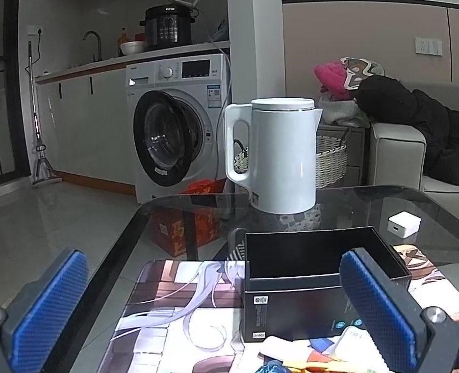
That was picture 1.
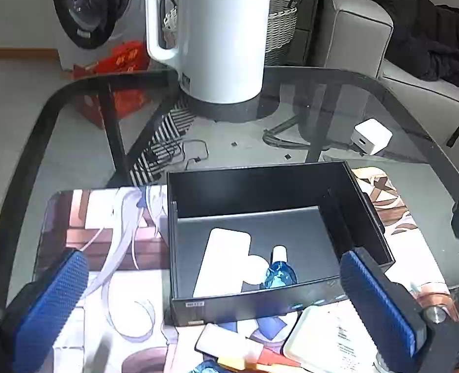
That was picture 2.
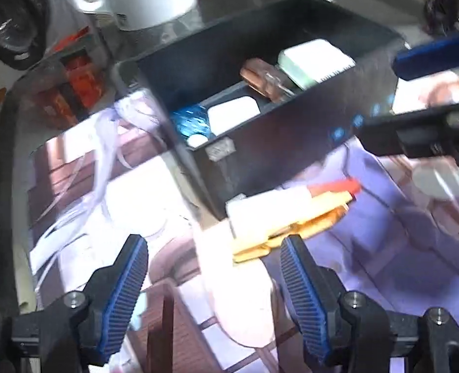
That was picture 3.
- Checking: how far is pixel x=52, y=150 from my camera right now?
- 0.28 m
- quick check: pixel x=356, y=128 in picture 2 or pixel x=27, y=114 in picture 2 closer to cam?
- pixel x=356, y=128 in picture 2
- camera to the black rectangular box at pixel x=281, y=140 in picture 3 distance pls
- 0.17 m
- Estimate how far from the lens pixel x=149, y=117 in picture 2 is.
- 0.44 m
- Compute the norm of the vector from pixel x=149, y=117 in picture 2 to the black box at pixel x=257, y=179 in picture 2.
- 0.24 m
